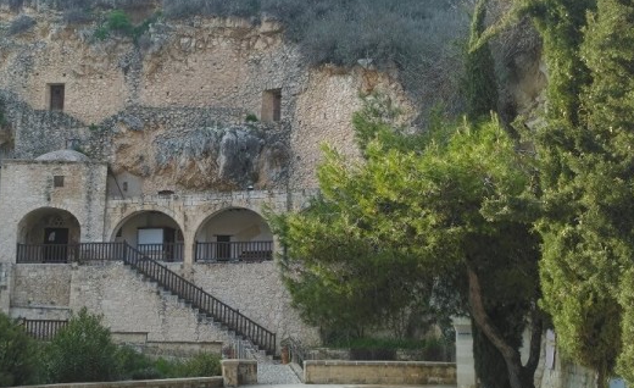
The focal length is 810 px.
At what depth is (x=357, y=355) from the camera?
1964 cm

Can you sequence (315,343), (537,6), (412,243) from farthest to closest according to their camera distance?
1. (315,343)
2. (412,243)
3. (537,6)

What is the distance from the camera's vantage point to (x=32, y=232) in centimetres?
3021

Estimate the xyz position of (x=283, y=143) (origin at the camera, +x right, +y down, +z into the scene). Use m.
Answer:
(-1.40, -2.09, 33.39)

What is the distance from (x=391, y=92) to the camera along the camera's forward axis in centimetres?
3173

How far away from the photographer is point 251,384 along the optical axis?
57.8ft

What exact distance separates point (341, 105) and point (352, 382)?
54.1 feet

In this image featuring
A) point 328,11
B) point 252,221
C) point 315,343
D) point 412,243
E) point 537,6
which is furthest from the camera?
point 328,11

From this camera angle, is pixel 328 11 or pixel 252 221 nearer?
pixel 252 221

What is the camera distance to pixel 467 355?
1632cm

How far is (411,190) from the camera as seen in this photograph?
10249 mm

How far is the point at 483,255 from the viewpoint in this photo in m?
10.8

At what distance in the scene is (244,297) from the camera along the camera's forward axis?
2545 cm

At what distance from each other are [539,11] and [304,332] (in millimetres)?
17404

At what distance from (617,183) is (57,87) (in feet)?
110

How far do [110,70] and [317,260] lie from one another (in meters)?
27.8

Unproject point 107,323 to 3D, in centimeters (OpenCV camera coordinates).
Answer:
(-645, 402, 2455)

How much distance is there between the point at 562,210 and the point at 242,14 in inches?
1211

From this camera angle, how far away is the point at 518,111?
64.7 ft

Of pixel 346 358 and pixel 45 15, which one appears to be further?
pixel 45 15

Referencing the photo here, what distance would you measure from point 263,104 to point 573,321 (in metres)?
29.2

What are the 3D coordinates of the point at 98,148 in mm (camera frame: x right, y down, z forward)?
(-9292, -1941, 33619)

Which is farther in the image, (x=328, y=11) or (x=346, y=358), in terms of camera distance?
(x=328, y=11)
